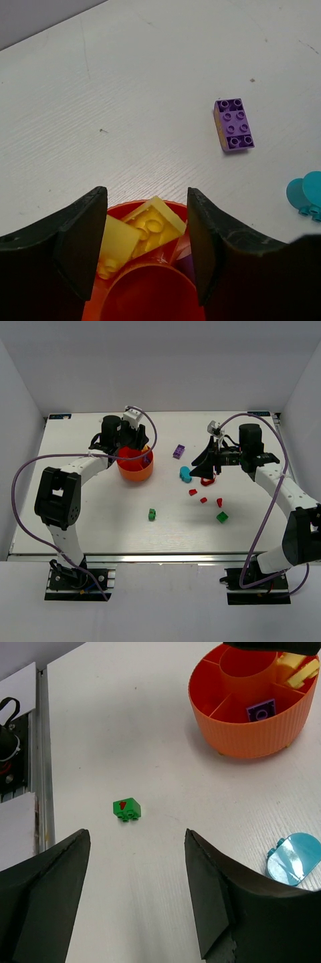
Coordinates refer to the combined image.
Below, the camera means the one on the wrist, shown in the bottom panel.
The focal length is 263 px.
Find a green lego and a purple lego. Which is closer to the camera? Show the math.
Green lego: at (126, 809), depth ≈ 37.9 cm
Purple lego: at (261, 711), depth ≈ 30.8 cm
Depths: 30.8 < 37.9
Closer: purple lego
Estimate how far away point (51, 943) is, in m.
0.092
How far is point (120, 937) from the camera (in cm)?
33.9
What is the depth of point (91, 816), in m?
0.436
